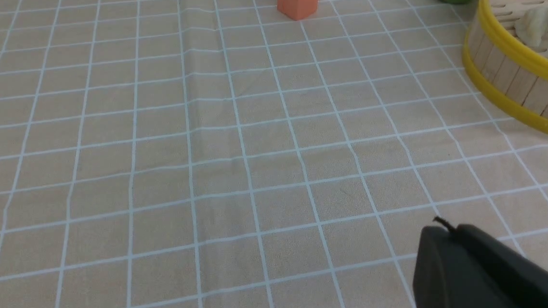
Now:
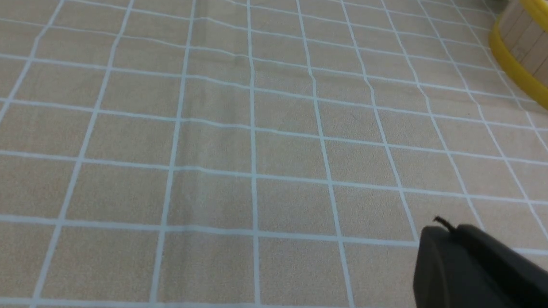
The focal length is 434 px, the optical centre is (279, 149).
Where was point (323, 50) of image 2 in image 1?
[307, 126]
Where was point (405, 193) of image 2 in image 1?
[399, 261]
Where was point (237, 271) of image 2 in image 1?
out of view
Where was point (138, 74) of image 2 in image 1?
[155, 208]
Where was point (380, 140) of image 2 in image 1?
[370, 210]
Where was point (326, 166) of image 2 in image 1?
[326, 254]
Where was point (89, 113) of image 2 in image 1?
[126, 261]
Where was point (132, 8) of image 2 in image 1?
[136, 138]
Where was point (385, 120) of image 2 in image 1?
[373, 186]
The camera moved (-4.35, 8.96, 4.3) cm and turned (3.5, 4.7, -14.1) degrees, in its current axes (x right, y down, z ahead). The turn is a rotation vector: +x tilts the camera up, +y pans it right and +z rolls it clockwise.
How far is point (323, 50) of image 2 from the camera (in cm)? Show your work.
Same point in image 1: (307, 126)
Lens distortion: small
Corrected for the turn = (307, 126) rotated by (-3.5, -4.7, 14.1) degrees = (273, 155)
Parallax in y = 155 - 50 = 105 px
Pixels from centre = 155 - 149 = 6 px
Depth = (focal length * move down - pixels from centre * move ahead) / parallax = (434 * 8.96 - 6 * 4.3) / 105 = (3888.64 - 25.8) / 105 = 3862.84 / 105 = 36.8 cm
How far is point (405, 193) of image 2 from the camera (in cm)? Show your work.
Same point in image 1: (399, 261)
Lens distortion: small
Corrected for the turn = (399, 261) rotated by (-3.5, -4.7, 14.1) degrees = (330, 309)
Parallax in y = 309 - 193 = 116 px
Pixels from centre = 309 - 149 = 160 px
Depth = (focal length * move down - pixels from centre * move ahead) / parallax = (434 * 8.96 - 160 * 4.3) / 116 = (3888.64 - 688) / 116 = 3200.64 / 116 = 27.6 cm
